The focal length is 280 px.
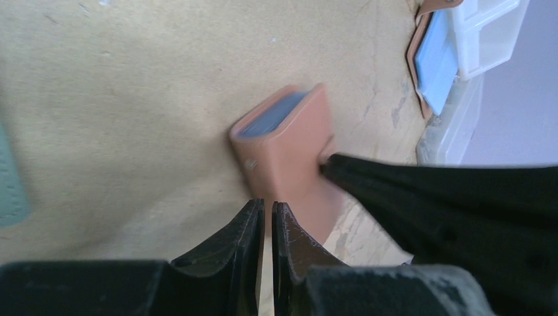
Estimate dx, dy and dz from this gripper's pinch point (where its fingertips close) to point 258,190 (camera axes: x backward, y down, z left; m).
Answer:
(-0.021, -0.006, 0.007)

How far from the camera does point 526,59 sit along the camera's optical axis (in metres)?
0.597

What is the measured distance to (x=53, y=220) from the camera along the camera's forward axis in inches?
4.38

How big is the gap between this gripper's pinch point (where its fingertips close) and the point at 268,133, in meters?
0.038

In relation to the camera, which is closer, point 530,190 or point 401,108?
point 530,190

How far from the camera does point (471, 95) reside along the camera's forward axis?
17.93 inches

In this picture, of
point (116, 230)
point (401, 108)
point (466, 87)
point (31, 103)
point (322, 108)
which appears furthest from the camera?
point (466, 87)

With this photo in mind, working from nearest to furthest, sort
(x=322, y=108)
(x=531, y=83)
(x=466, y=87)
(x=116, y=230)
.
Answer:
(x=116, y=230) < (x=322, y=108) < (x=466, y=87) < (x=531, y=83)

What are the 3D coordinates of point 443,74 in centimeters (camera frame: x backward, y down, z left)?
(-39.7, -12.1, -22.6)

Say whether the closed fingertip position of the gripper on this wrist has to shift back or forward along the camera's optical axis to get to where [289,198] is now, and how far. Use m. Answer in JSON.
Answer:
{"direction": "forward", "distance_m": 0.019}

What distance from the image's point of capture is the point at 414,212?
5.40 inches

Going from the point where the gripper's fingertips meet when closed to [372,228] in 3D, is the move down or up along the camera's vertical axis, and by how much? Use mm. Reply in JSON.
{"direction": "down", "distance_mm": 69}

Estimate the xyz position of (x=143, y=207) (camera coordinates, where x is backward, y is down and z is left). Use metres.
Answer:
(-0.138, 0.023, 0.068)

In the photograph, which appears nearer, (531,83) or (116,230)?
(116,230)

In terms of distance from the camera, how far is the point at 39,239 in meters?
0.109

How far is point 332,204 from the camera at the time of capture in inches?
8.66

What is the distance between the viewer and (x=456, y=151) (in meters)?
0.483

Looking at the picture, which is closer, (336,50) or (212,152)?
(212,152)

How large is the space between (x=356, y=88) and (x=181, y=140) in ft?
0.582

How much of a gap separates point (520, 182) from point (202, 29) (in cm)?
15.5

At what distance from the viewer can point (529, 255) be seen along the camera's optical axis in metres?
0.100

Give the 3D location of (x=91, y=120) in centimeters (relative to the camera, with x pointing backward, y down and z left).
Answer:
(-11.2, -1.6, 7.7)

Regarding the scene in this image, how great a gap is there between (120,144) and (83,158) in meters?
0.015

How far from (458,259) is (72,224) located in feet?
0.531

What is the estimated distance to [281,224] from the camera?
10.5 centimetres

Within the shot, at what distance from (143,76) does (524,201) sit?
163 millimetres

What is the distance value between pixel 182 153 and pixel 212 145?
0.018 meters
